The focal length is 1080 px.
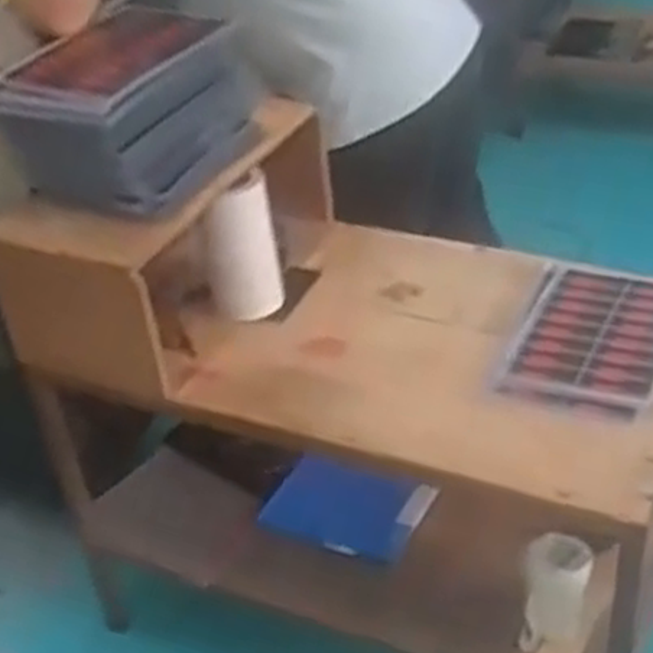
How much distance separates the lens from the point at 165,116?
1357 mm

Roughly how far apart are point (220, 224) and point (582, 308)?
49.3cm

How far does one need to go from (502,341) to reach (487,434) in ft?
0.544

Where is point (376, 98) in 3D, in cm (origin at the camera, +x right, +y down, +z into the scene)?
(7.6, -34.5, 168.6)

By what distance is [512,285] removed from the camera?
59.82 inches

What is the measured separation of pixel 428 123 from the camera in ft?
5.676

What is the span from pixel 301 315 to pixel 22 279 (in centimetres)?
39.8

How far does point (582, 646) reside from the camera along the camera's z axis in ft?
4.580

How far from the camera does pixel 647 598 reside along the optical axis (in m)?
1.487

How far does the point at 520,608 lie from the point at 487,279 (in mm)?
461

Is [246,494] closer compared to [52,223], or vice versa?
[52,223]

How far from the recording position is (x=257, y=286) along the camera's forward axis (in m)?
1.515

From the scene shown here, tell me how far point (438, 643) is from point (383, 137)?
77.6cm

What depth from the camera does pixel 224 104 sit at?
147.8 centimetres

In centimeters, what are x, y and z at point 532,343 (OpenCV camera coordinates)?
(26.6, 2.2, 140.3)

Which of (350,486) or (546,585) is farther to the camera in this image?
(350,486)

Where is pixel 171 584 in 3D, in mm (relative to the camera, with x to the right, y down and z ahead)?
(-248, 411, 1685)

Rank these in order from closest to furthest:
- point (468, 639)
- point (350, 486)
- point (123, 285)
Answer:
point (123, 285)
point (468, 639)
point (350, 486)

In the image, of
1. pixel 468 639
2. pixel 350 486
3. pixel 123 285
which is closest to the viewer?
pixel 123 285

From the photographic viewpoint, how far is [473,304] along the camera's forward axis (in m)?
1.501

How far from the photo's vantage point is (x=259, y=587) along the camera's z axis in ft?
5.270

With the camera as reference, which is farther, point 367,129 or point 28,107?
point 367,129

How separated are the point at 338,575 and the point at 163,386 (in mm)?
433
